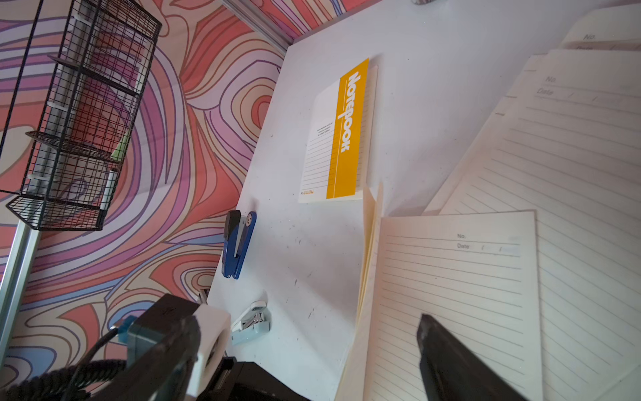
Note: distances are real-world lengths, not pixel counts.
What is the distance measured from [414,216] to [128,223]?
2.065ft

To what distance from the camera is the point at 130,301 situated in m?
0.58

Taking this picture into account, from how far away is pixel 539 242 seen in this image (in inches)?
6.88

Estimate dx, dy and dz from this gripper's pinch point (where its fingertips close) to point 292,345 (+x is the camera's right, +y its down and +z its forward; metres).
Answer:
(-0.031, 0.162, 0.258)

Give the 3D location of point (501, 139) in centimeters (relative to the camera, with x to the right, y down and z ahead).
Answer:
(17.9, -5.3, 21.1)

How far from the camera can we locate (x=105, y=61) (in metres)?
0.44

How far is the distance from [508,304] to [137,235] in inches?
27.65

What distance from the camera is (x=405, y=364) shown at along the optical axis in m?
0.23

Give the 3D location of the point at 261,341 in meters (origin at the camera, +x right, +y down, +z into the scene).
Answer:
(-0.090, 0.239, 0.409)

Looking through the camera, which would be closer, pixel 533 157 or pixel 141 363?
pixel 141 363

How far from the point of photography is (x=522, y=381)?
0.17 m

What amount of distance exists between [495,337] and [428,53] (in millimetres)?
307

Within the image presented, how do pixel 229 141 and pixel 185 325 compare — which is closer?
pixel 185 325

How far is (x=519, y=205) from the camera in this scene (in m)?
0.19

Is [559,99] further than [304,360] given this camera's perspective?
No

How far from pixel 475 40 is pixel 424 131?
10.6 centimetres

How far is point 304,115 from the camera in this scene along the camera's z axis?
0.48 meters

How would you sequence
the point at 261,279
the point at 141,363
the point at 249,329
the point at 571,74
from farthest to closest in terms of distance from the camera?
the point at 261,279, the point at 249,329, the point at 571,74, the point at 141,363

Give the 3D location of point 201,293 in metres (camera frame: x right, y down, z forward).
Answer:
(-0.327, 0.259, 0.668)

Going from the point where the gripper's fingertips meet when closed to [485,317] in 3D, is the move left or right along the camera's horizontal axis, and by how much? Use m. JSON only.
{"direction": "right", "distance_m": 0.147}

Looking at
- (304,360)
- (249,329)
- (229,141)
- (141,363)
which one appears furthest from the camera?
(229,141)

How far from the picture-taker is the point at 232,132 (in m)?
0.63

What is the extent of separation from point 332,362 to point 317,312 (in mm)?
60

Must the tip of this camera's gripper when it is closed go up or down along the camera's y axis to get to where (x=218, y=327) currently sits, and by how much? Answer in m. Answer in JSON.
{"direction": "down", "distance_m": 0.021}

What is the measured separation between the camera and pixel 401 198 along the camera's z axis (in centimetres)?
27.5

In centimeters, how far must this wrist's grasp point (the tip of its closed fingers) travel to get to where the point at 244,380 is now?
13.2

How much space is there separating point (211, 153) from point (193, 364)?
0.60 meters
